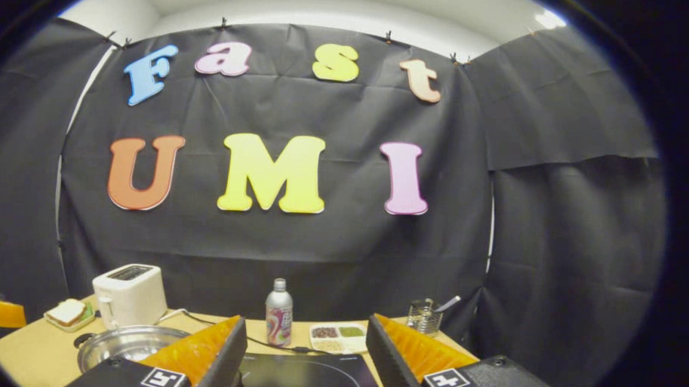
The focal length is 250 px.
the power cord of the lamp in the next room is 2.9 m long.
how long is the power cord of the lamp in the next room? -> 2.9 m
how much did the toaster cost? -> i can't tell the toaster's price from a photo.
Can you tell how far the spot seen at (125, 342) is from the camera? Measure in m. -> 0.230
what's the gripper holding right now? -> nothing, it's empty
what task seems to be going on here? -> looks like some kind of food prep
